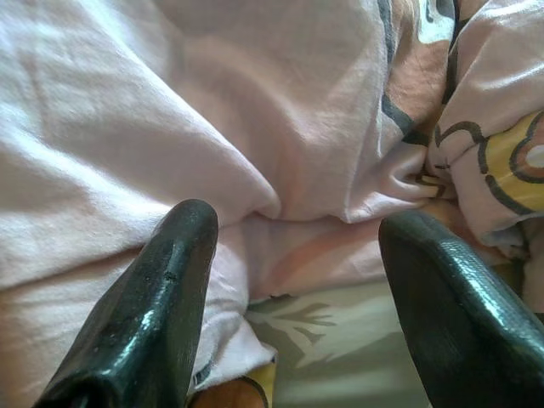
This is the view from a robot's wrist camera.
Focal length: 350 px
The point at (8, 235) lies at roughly 7.5cm from the camera.
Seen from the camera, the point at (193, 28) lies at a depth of 12.4cm.
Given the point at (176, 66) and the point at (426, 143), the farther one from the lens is the point at (426, 143).
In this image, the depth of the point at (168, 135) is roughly 10.3cm.
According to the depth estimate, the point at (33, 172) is 7.8cm from the camera.
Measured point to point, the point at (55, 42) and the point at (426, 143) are 18.0cm apart.
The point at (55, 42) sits 8.6cm from the camera.
